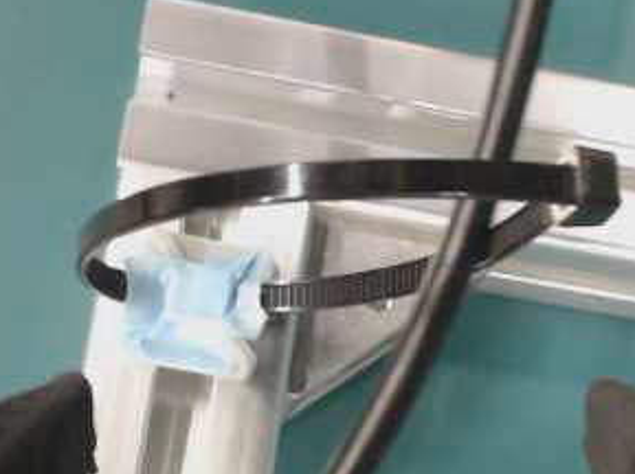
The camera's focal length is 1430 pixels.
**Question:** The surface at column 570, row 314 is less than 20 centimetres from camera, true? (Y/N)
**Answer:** N.

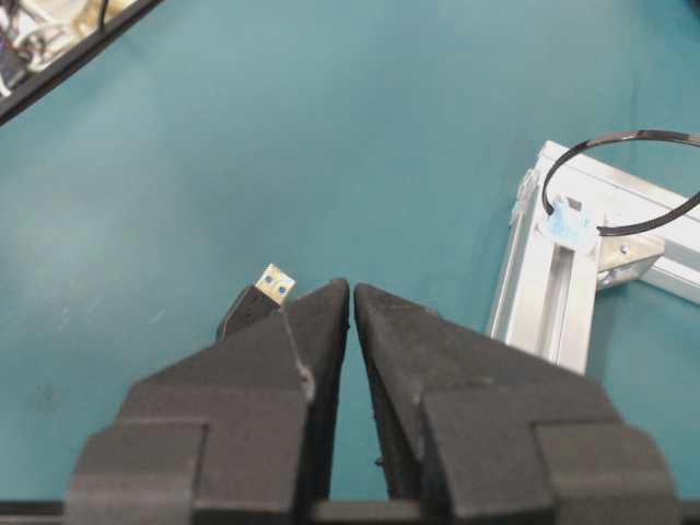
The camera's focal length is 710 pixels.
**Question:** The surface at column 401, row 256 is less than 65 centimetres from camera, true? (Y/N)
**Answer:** Y.

